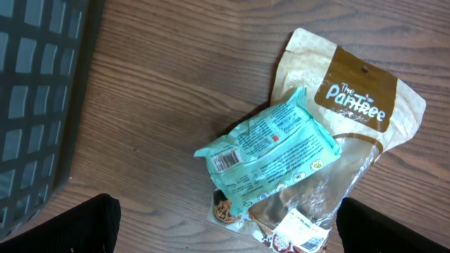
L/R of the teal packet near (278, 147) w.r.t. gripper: right
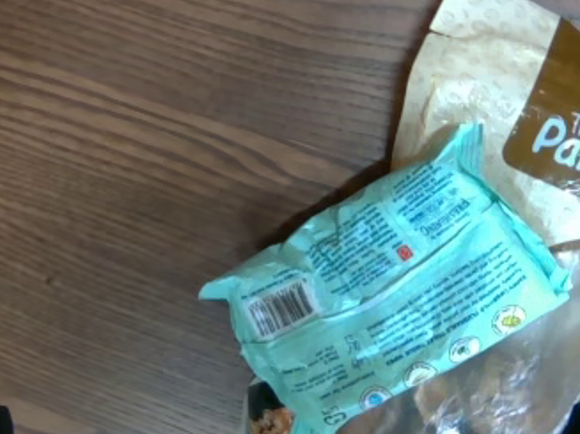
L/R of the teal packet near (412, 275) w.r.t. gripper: right
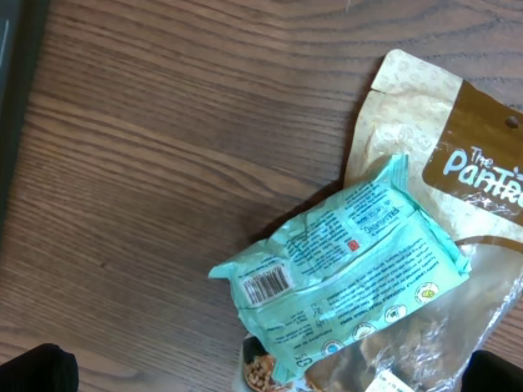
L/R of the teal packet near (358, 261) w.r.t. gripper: right
